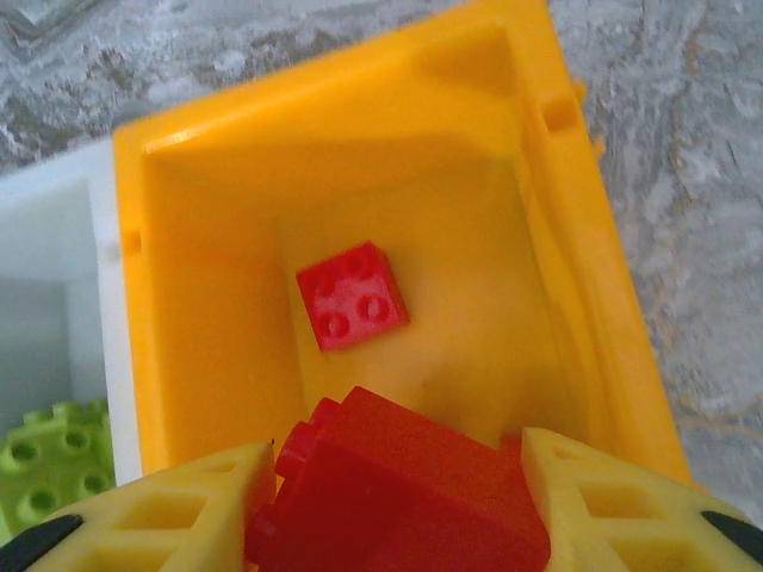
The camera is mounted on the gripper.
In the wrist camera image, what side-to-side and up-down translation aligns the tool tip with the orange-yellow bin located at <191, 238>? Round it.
left by 6 centimeters, then up by 3 centimeters
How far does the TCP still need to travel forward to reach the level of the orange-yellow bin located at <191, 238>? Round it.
approx. 6 centimeters
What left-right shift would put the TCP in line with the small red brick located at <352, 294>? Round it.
left by 1 centimeter
